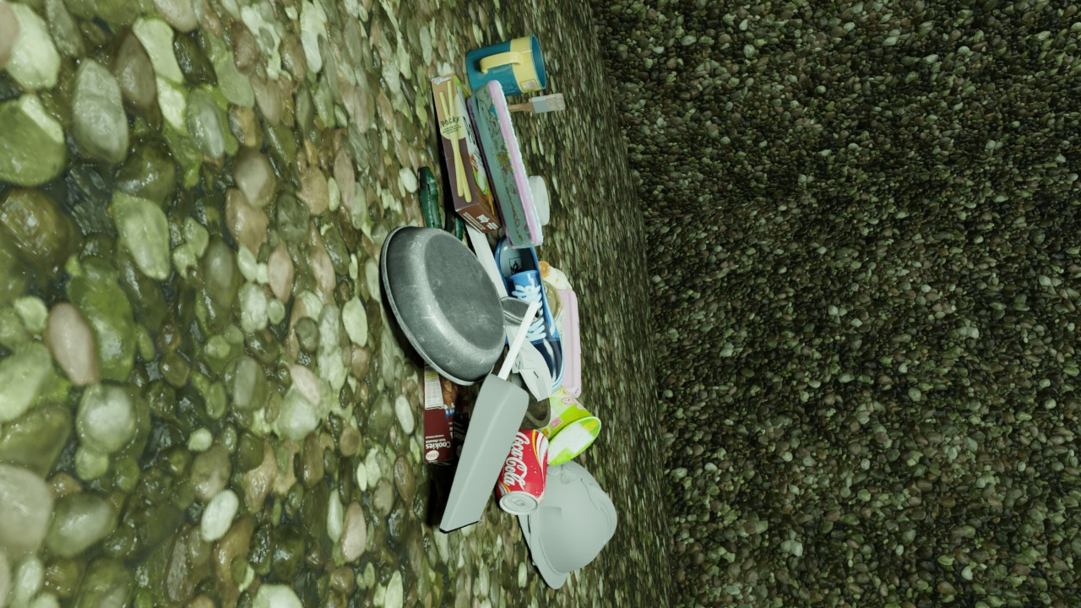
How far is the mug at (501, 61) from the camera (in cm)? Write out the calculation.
Endpoints: (467, 77), (543, 60)
Physical size ~ 11.8 cm
Size in pixels = sqrt((543 - 467)**2 + (77 - 60)**2) = 78 px
Focal length ~ 770 px
Depth = focal length * physical size / size in pixels = 770 * 11.8 / 78 = 116.5 cm
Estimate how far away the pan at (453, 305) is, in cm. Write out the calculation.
Endpoints: (383, 242), (499, 357)
Physical size ~ 19.1 cm
Size in pixels = sqrt((499 - 383)**2 + (357 - 242)**2) = 163 px
Depth = focal length * physical size / size in pixels = 770 * 19.1 / 163 = 90.2 cm
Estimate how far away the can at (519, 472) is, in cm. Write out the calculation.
Endpoints: (535, 429), (514, 515)
Physical size ~ 11.7 cm
Size in pixels = sqrt((535 - 514)**2 + (515 - 429)**2) = 89 px
Depth = focal length * physical size / size in pixels = 770 * 11.7 / 89 = 101.2 cm
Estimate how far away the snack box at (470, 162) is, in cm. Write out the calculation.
Endpoints: (438, 76), (481, 232)
Physical size ~ 21.4 cm
Size in pixels = sqrt((481 - 438)**2 + (232 - 76)**2) = 162 px
Depth = focal length * physical size / size in pixels = 770 * 21.4 / 162 = 101.7 cm
